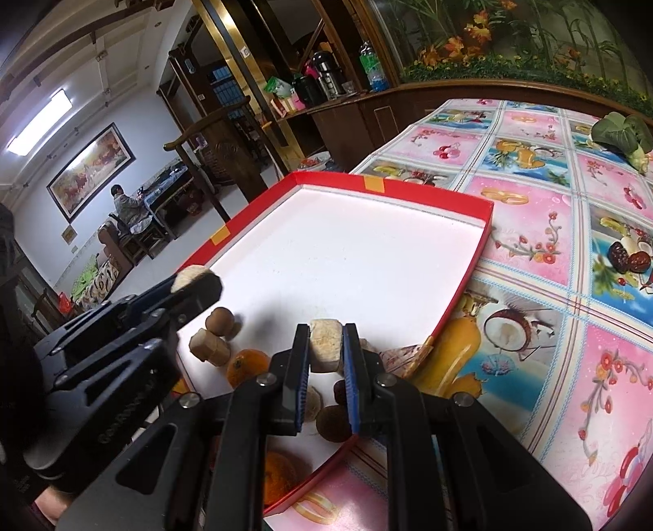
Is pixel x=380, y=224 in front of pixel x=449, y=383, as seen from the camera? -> no
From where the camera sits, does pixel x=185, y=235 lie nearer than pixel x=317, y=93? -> no
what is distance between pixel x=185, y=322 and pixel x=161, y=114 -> It comes to 541.4 cm.
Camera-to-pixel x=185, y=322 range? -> 12.0 cm or so.
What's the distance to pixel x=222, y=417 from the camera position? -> About 6.2 cm from the camera.
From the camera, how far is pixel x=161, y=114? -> I'd say 340.5 cm.
